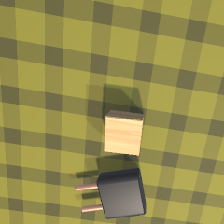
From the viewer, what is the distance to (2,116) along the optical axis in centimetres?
19.8

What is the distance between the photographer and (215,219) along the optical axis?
186mm

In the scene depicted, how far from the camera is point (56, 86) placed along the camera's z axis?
0.188 metres

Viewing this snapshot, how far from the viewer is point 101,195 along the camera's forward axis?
17.7 cm

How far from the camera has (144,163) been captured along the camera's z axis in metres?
0.187

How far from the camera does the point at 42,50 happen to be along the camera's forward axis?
0.185 m
